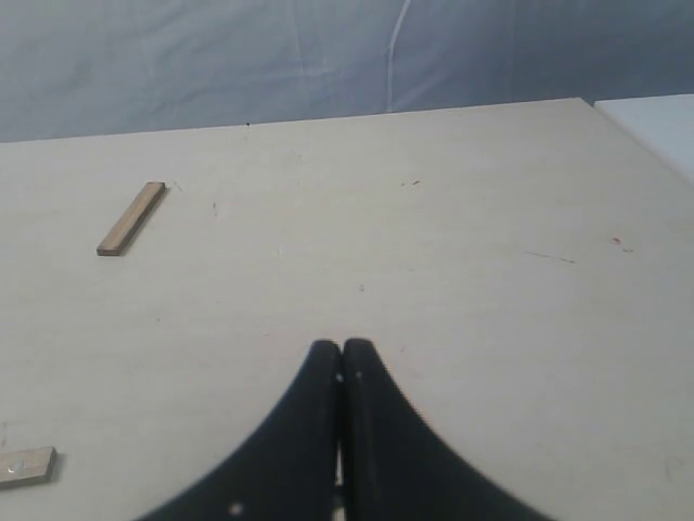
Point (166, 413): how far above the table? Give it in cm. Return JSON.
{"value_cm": 0.0}
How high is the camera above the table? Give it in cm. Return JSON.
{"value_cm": 27.1}
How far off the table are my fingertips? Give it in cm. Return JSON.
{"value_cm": 17.4}
